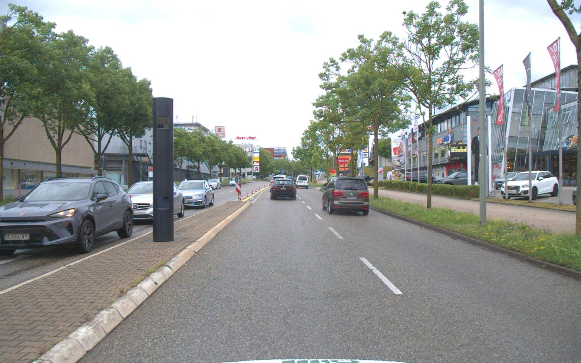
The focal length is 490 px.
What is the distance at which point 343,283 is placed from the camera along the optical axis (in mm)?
7253

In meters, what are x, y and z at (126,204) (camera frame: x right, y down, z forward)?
(-4.33, 0.63, 12.52)

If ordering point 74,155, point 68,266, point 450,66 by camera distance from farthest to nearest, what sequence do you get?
point 74,155
point 450,66
point 68,266

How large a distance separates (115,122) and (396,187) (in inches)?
1086

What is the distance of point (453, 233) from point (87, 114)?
29.5 metres

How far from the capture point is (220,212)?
2025cm

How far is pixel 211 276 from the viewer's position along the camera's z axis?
7.64m

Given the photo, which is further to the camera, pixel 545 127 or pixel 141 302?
pixel 545 127

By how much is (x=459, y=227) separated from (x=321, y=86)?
712 inches

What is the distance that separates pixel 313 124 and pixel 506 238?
38093 millimetres

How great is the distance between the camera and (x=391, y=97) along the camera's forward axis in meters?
28.1

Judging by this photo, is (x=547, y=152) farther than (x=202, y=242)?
Yes

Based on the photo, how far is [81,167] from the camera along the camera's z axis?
70082 millimetres

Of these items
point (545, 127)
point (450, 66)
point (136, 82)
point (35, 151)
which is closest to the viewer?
point (450, 66)

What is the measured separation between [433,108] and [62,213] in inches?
645

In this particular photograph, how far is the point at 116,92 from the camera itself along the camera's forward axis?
1333 inches

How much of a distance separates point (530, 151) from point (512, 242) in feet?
46.9

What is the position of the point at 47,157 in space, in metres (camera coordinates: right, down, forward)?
(-30.50, -2.49, 60.11)

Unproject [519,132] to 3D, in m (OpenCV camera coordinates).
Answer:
(24.45, -4.86, 53.40)

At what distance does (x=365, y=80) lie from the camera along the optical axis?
28.4m

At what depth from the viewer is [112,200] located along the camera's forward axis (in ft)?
38.0

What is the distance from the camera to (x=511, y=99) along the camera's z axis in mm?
53842

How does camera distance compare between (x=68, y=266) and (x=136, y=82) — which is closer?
(x=68, y=266)
